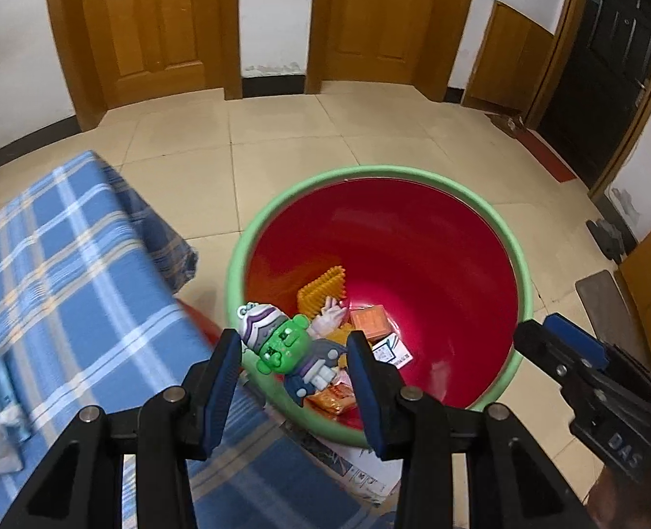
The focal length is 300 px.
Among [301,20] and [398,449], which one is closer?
[398,449]

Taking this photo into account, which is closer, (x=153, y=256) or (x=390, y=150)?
(x=153, y=256)

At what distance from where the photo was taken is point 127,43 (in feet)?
3.35

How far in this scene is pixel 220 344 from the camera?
9.8 cm

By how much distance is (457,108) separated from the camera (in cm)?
173.8

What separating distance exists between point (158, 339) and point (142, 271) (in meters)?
0.05

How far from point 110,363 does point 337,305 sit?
1.126ft

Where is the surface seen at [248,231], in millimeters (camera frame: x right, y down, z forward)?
(-59, -26, 224)

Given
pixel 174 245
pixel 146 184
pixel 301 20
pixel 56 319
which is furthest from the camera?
pixel 301 20

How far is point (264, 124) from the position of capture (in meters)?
1.26

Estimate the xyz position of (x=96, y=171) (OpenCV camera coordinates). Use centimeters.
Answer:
(-21.9, -9.1, 21.5)

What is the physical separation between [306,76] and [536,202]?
1.40 m

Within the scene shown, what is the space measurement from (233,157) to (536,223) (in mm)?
1388

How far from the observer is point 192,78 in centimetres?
135.6

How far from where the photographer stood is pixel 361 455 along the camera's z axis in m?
0.35

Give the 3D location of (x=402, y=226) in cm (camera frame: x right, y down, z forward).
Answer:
(8.7, -4.2, 32.8)

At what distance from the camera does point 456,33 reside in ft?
4.24

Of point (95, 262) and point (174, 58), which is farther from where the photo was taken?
point (174, 58)

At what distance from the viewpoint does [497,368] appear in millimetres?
198

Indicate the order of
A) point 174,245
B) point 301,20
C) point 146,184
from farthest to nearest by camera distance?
point 301,20 > point 146,184 > point 174,245

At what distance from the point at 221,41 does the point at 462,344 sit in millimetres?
1599

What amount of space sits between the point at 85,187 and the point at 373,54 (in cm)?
194.8

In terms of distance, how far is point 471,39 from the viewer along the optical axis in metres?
1.34
